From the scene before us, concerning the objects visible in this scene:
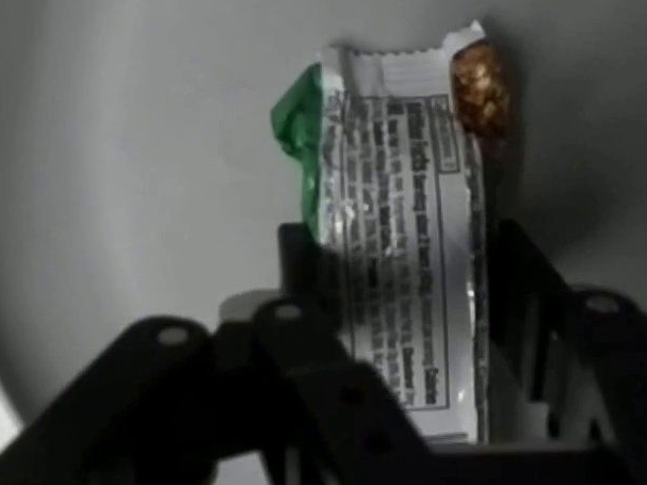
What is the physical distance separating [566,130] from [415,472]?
11.4 cm

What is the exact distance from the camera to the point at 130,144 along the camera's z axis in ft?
0.587

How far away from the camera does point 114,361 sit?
4.45 inches

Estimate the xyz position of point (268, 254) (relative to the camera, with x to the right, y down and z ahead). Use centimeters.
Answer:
(-1.4, 0.3, 18.7)

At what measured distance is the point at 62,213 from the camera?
0.182 m

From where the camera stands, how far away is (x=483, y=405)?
0.165m

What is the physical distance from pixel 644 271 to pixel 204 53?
0.113 m

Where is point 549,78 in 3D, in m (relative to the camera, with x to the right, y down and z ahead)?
(0.049, -0.036, 0.174)

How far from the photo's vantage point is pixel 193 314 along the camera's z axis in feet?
0.632

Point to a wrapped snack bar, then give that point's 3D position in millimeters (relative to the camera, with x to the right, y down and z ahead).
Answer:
[391, 154], at (14, -18, 158)

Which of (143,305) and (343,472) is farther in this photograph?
(143,305)

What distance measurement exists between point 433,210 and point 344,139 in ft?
0.075

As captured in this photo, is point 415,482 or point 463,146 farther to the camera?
point 463,146

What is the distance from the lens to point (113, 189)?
0.182 meters

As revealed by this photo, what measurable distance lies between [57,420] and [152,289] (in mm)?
91

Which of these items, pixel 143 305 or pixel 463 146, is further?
pixel 143 305

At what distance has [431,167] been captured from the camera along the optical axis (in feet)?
0.517

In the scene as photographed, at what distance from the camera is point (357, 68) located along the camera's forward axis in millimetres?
166
